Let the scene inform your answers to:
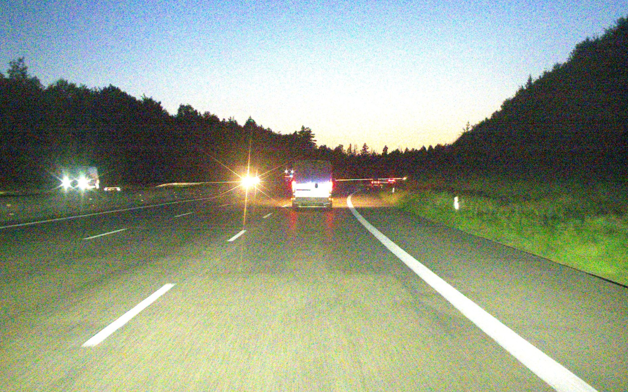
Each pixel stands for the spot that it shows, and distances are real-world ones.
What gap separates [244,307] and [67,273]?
5253mm

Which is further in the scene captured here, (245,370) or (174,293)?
(174,293)

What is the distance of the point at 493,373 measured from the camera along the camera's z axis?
9.36m

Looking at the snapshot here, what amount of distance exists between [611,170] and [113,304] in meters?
28.5

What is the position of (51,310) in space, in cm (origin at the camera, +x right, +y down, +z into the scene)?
(-306, 133, 1336)

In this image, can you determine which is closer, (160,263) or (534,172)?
(160,263)

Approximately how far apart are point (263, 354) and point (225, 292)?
5.50 metres

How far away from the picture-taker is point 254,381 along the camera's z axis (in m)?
8.88

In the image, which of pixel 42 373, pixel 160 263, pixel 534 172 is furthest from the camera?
pixel 534 172

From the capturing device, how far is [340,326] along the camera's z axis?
40.1 ft

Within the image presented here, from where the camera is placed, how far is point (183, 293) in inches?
615

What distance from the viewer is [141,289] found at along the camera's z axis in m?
16.0

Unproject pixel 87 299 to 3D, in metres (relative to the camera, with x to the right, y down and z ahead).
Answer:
(-2.90, 1.31, 14.63)

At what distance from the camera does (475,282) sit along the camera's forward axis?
57.6ft

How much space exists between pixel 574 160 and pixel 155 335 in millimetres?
40927

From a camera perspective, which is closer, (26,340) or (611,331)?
(26,340)

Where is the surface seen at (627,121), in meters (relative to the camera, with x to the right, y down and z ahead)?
(13.02, -3.06, 47.53)

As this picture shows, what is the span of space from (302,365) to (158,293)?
20.0 ft

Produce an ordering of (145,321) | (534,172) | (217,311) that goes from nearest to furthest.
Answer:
1. (145,321)
2. (217,311)
3. (534,172)

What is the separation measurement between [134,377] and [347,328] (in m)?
3.57

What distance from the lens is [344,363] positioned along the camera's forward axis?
9.71 metres

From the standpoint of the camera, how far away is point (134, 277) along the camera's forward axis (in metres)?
18.0

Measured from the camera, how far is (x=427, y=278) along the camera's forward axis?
18158 millimetres
